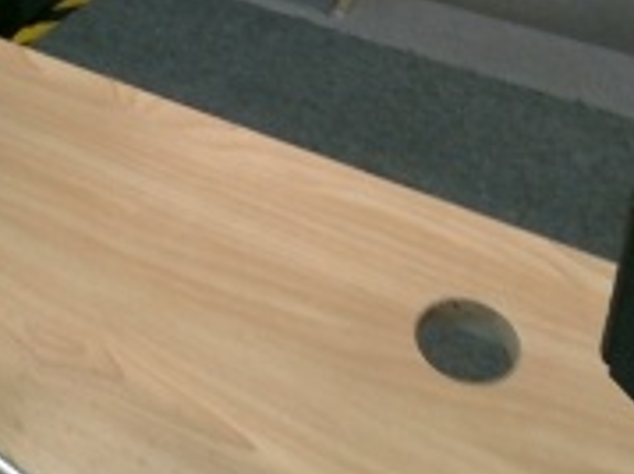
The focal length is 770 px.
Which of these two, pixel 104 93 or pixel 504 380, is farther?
pixel 104 93

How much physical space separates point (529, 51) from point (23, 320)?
139.2 cm

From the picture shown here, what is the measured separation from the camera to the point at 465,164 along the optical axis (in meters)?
1.360

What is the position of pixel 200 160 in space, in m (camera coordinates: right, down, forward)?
(-0.073, -0.047, 0.470)

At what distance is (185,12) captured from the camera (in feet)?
5.374

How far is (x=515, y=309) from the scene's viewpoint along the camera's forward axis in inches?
16.35

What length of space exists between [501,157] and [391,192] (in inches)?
37.73

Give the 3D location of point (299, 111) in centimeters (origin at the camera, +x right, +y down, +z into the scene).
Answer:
(-3.6, -23.5, 143.3)

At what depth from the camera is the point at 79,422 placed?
0.352 m

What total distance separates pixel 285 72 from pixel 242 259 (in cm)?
113.5

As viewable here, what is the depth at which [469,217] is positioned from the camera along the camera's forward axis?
17.90 inches

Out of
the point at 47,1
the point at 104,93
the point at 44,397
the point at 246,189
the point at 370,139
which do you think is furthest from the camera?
the point at 47,1

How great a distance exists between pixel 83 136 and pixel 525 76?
1.211m

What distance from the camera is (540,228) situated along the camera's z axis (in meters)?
1.274

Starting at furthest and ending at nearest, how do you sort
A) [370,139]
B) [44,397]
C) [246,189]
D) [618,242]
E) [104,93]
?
[370,139] → [618,242] → [104,93] → [246,189] → [44,397]

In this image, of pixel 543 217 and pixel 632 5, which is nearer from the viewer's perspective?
pixel 543 217

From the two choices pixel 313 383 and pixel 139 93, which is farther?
pixel 139 93

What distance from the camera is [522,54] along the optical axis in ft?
5.179

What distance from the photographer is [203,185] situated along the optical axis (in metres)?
0.457

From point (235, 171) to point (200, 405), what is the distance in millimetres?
158

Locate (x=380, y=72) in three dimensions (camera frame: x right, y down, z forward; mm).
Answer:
(120, -323, 1518)

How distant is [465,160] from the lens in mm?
1364

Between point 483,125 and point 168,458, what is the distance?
1.183 m
